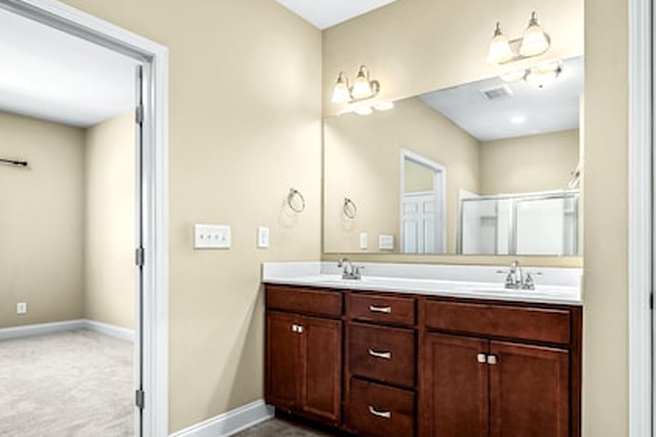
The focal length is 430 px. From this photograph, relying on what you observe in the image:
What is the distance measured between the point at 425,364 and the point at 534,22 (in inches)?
69.4

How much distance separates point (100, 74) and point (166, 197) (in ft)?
8.72

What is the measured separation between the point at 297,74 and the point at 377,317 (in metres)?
1.78

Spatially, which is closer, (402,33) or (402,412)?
(402,412)

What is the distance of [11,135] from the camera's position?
5.42 metres

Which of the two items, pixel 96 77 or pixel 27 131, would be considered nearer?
pixel 96 77

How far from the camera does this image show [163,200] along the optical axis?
2.21m

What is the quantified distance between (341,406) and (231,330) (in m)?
0.77

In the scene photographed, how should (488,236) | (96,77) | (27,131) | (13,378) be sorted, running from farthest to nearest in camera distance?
(27,131) → (96,77) → (13,378) → (488,236)

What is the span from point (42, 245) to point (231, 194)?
4.16 metres

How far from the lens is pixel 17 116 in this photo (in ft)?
18.0

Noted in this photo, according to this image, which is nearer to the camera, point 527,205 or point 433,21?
point 527,205

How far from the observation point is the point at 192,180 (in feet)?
7.75

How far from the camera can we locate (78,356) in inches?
173

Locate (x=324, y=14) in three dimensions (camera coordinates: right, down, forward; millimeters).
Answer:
(-1, -1332, 3008)

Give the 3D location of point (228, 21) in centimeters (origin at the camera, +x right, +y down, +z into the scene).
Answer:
(-53, -110, 262)

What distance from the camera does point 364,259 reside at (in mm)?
2860

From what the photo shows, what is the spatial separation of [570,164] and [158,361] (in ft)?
7.41

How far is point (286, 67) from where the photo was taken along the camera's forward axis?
294cm

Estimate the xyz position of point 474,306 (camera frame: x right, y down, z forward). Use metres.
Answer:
(0.62, 0.38, 1.72)

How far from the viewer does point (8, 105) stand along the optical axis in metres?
5.20

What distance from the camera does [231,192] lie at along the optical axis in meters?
2.55

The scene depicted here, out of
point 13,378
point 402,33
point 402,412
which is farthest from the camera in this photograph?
point 13,378
